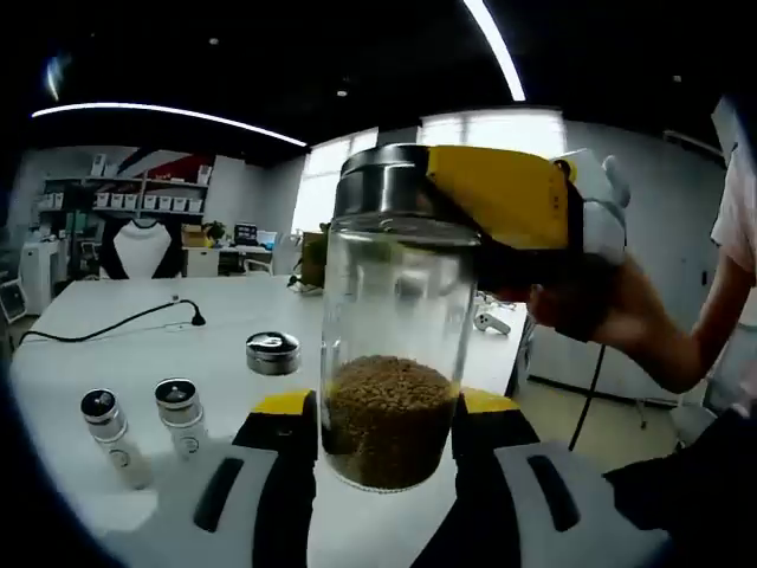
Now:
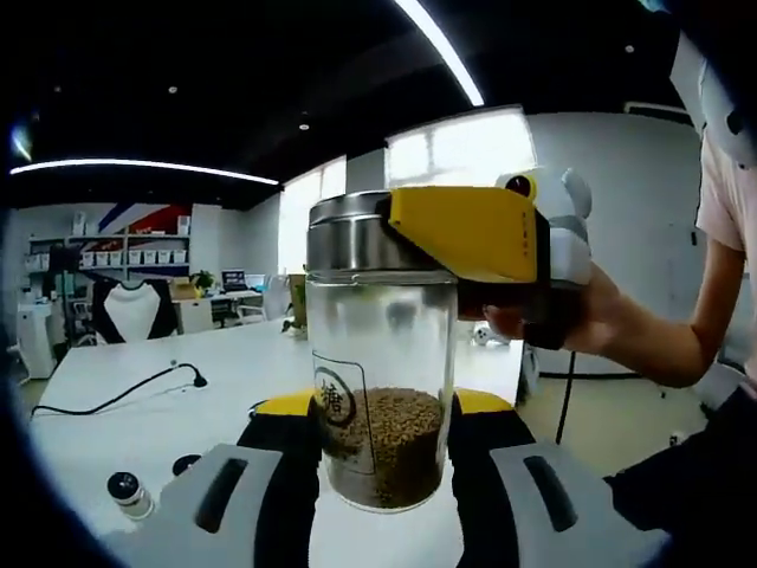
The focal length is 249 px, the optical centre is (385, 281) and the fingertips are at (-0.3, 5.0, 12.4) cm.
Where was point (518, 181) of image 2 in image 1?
[560, 164]
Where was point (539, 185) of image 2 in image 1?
[580, 169]
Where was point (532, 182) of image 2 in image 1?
[573, 167]
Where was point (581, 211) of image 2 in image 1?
[619, 198]
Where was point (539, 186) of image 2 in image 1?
[580, 170]
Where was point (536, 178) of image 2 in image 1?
[577, 162]
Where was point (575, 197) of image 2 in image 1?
[615, 184]
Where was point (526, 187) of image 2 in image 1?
[567, 170]
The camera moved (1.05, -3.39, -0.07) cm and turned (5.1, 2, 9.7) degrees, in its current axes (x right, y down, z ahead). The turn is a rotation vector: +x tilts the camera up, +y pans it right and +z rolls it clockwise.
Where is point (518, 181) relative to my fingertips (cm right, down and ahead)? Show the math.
Same point in image 1: (560, 164)
Lens distortion: too large to triangulate
Depth by eye ≈ 14.5 cm
Right of the camera ≈ 9.2 cm
Down from the camera ≈ -6.9 cm
Offset = (right, down, depth) - fingertips = (9.2, -6.9, 14.5) - (-0.3, 5.0, 12.4) = (9.5, -11.9, 2.1) cm
Between the fingers? no
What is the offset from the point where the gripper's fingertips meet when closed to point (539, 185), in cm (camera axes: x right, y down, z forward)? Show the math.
Same point in image 1: (580, 169)
Lens distortion: too large to triangulate
Depth by eye ≈ 13.4 cm
Right of the camera ≈ 10.3 cm
Down from the camera ≈ -6.4 cm
Offset = (right, down, depth) - fingertips = (10.3, -6.4, 13.4) - (-0.3, 5.0, 12.4) = (10.6, -11.4, 1.0) cm
Between the fingers? no
